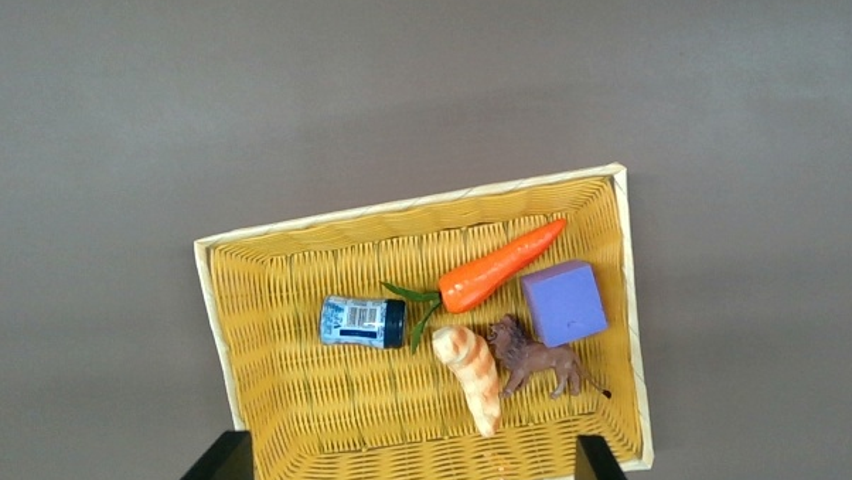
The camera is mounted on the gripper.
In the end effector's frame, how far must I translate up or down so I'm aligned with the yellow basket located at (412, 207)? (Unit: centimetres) It's 5.8 centimetres up.
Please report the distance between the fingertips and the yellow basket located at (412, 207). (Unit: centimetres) The gap is 32.0 centimetres.
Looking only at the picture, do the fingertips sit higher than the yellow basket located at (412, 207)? No.
